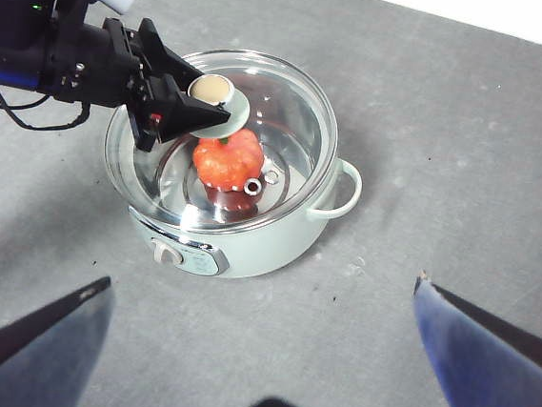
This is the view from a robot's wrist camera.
(1) Along the viewing direction, how far away is the spot at pixel (222, 193)? No need to be exact.
Solution: around 20 inches
(2) Can you estimate how far the spot at pixel (72, 404) is from the spot at pixel (222, 193)? No need to be exact.
Solution: around 17 inches
(3) Give me the depth of the spot at pixel (477, 249). No need to be exact.
Solution: around 21 inches
(4) depth from camera for the spot at pixel (295, 0)
No need to be exact.
Solution: around 31 inches
(5) 9 inches: is the spot at pixel (72, 404) farther than that from the camera?
Solution: no
